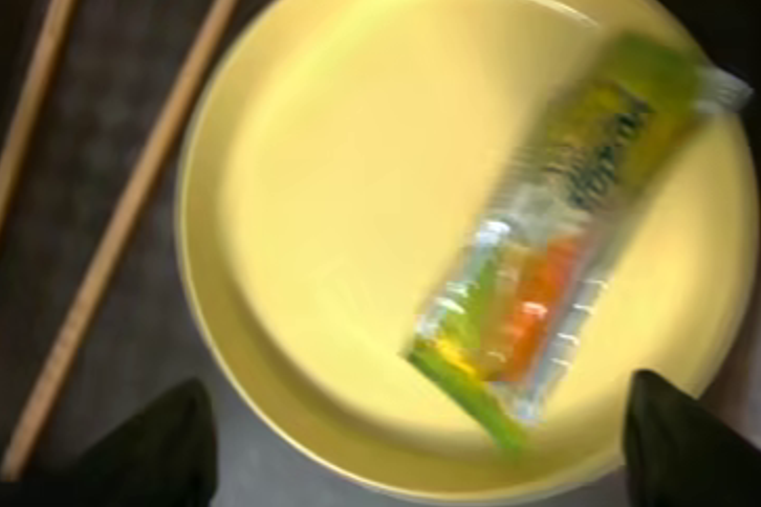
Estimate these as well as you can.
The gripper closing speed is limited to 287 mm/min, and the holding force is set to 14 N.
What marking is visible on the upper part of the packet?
There is dark, blurred lettering on it.

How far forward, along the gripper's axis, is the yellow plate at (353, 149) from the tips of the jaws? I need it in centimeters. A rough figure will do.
16

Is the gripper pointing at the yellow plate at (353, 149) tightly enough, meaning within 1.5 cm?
no

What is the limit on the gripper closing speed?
287 mm/min.

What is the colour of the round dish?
Pale yellow.

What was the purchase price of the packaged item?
The photo cannot show that.

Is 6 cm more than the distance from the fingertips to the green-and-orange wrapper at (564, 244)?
no

